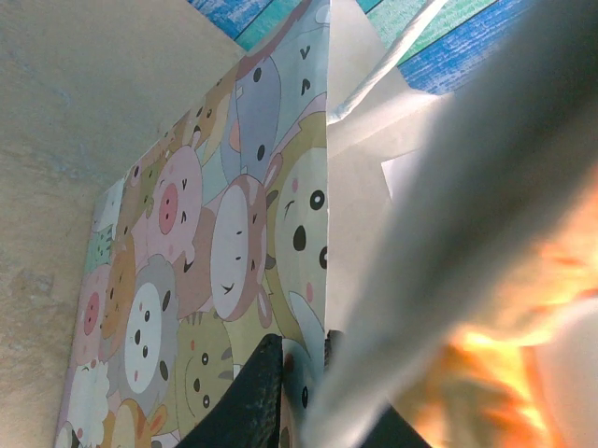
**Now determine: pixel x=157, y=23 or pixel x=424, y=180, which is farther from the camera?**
pixel x=157, y=23

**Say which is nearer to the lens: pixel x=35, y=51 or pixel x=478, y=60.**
pixel x=35, y=51

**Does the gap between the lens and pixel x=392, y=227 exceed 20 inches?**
Nope

